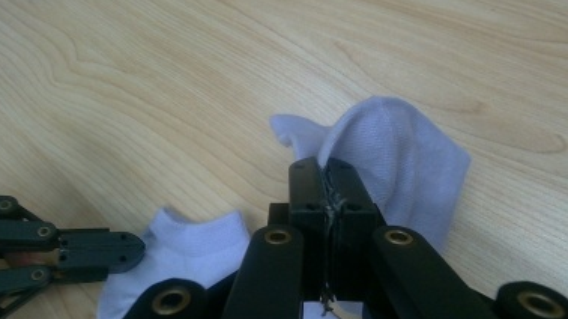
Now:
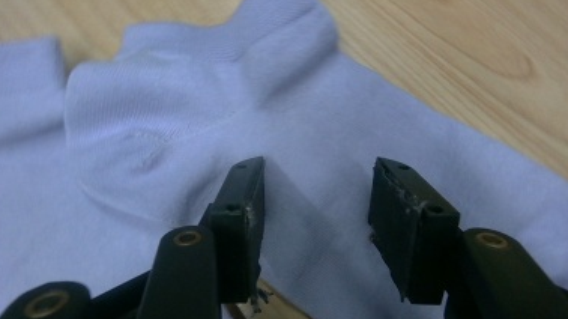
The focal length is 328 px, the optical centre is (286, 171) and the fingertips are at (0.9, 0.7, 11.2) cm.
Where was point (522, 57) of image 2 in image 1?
[553, 136]
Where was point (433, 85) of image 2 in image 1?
[491, 173]
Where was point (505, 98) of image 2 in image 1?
[552, 169]
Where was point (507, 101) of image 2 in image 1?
[554, 171]
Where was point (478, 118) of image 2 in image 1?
[535, 189]
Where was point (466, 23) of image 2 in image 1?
[500, 123]
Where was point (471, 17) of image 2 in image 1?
[501, 118]
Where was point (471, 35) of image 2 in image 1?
[506, 130]
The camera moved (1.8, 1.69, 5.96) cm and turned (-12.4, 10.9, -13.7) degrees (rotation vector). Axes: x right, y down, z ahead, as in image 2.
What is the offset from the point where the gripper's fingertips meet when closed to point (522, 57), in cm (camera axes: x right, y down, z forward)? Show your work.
In image 1: (553, 136)
Lens distortion: small
Without the rotation = (553, 136) rotated by (12.4, -10.9, 13.7) degrees = (476, 123)
Parallax in y = 123 - 57 = 66 px
Pixels from centre = 123 - 171 = -48 px
Depth = (focal length * move down - pixels from centre * move ahead) / parallax = (328 * 1.69 - (-48) * 5.96) / 66 = (554.32 - (-286.08)) / 66 = 840.4 / 66 = 12.7 cm
Right of the camera = (x - centre x) * depth / focal length = (522 - 286) * 12.7 / 328 = 9.1 cm
Down from the camera = (y - centre y) * depth / focal length = (57 - 171) * 12.7 / 328 = -4.4 cm
From the fingertips = (right, down, depth) - fingertips = (9.1, -4.4, 12.7) - (0.9, 0.7, 11.2) = (8.2, -5.1, 1.5) cm
Between the fingers? no
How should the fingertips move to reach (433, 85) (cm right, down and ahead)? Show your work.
In image 1: (491, 173)
Lens distortion: small
Without the rotation = (491, 173) rotated by (12.4, -10.9, 13.7) degrees = (416, 143)
Parallax in y = 143 - 85 = 58 px
Pixels from centre = 143 - 171 = -28 px
Depth = (focal length * move down - pixels from centre * move ahead) / parallax = (328 * 1.69 - (-28) * 5.96) / 58 = (554.32 - (-166.88)) / 58 = 721.2 / 58 = 12.4 cm
Right of the camera = (x - centre x) * depth / focal length = (433 - 286) * 12.4 / 328 = 5.6 cm
Down from the camera = (y - centre y) * depth / focal length = (85 - 171) * 12.4 / 328 = -3.3 cm
From the fingertips = (right, down, depth) - fingertips = (5.6, -3.3, 12.4) - (0.9, 0.7, 11.2) = (4.7, -4.0, 1.2) cm
Between the fingers? no
